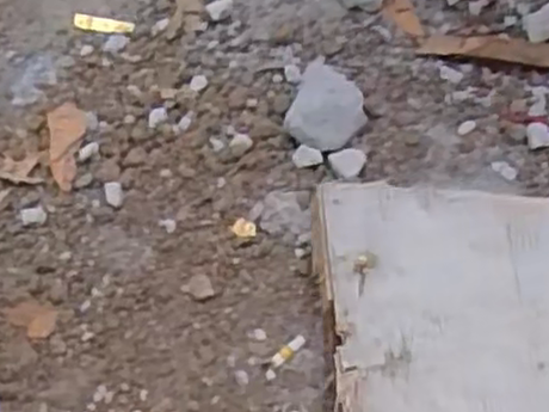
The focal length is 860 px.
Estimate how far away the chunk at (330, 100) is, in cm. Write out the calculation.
Edge pixels: (333, 67), (300, 145)
Actual size: about 7.9 cm
Size in pixels = sqrt((333 - 300)^2 + (145 - 67)^2) = 85 px
Depth = focal length * actual size / size in pixels = 860 * 7.9 / 85 = 79.9 cm
